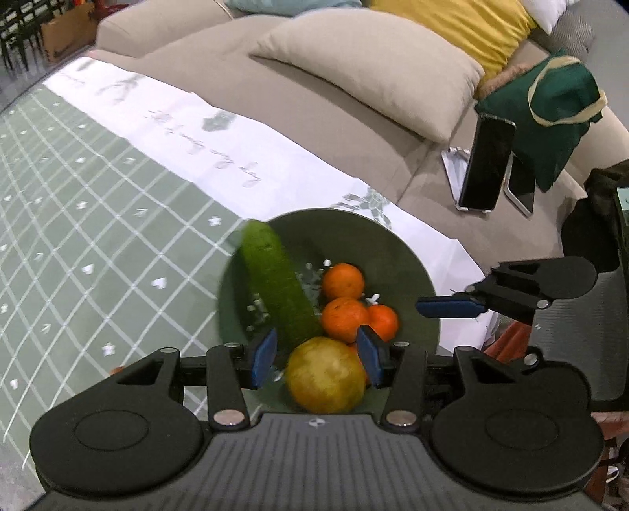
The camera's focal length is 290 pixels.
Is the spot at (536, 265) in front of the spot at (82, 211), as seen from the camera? yes
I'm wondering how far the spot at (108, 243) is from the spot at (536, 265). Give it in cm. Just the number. 43.0
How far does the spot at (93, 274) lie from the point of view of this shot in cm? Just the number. 27.7
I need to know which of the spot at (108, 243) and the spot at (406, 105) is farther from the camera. spot at (406, 105)
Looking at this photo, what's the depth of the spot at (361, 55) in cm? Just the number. 43.6
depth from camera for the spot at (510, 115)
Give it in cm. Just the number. 48.4
